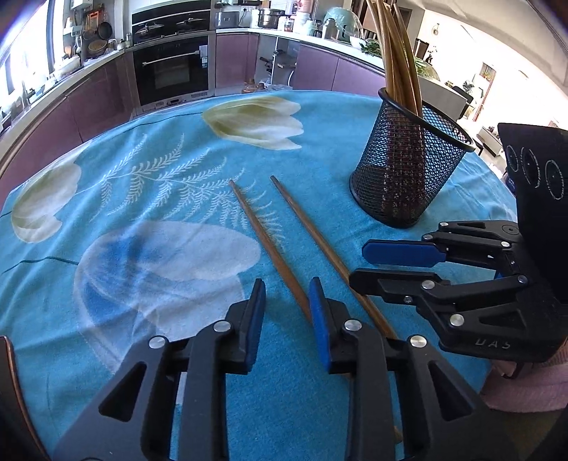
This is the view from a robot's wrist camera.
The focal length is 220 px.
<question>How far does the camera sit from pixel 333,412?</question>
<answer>8.8 centimeters.</answer>
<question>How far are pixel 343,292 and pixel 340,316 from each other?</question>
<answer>5.1 centimeters.</answer>
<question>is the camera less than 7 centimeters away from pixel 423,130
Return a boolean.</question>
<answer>False</answer>
